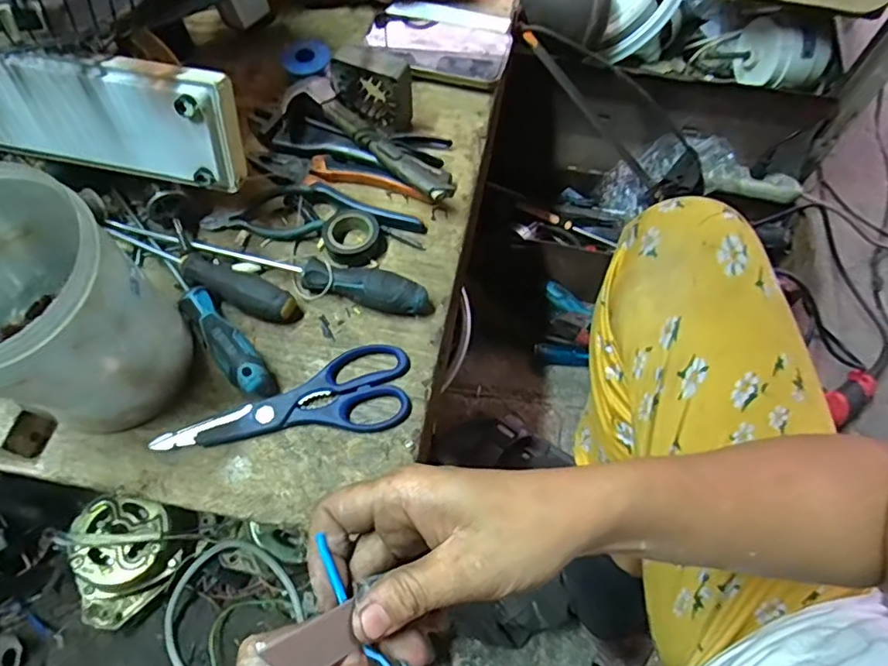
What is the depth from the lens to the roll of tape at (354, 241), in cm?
54.2
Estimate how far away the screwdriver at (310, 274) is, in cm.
52.3
